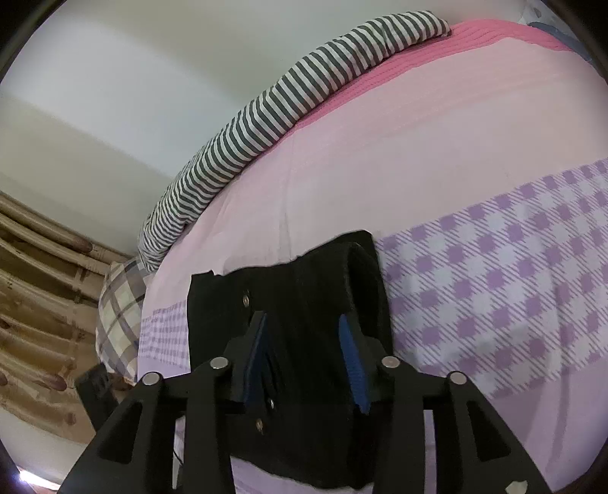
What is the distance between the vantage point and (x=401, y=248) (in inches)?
6.77

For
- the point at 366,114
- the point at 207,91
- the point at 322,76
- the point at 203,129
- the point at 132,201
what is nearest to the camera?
the point at 366,114

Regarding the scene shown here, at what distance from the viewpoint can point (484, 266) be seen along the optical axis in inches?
4.82

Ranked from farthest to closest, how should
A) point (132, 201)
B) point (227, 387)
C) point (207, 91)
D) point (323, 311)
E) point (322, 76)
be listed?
point (132, 201), point (207, 91), point (322, 76), point (323, 311), point (227, 387)

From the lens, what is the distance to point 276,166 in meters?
0.355

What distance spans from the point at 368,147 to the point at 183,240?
49.0cm

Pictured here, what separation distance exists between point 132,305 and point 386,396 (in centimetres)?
91.8

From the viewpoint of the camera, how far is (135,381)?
0.577m

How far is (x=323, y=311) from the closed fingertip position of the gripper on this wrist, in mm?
13

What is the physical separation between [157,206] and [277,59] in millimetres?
485

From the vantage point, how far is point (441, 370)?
11.9 cm

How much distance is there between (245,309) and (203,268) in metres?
0.256

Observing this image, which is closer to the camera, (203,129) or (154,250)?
(203,129)

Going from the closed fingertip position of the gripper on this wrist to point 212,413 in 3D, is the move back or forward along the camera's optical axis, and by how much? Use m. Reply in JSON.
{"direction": "back", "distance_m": 0.077}

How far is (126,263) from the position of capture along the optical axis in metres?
0.797

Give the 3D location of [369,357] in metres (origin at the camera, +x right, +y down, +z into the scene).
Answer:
(0.025, 0.038, 0.081)

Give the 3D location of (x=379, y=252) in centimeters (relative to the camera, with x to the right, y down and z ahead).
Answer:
(6.3, -0.3, 18.4)

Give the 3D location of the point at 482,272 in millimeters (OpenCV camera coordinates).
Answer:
(120, 10, 122)

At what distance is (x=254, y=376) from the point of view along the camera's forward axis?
78mm

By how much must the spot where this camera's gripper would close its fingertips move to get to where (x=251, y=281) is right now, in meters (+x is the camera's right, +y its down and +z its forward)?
(-0.045, -0.015, 0.068)

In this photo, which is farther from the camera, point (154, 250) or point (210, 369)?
point (154, 250)

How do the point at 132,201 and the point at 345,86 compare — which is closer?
the point at 345,86

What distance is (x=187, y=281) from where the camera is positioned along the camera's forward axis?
44.4 cm

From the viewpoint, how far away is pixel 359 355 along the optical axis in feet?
0.268

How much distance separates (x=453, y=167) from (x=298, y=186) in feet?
0.625

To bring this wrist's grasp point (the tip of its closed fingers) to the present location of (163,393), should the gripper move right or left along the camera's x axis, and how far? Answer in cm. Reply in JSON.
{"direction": "left", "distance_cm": 4.9}

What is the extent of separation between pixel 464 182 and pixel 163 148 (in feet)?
2.254
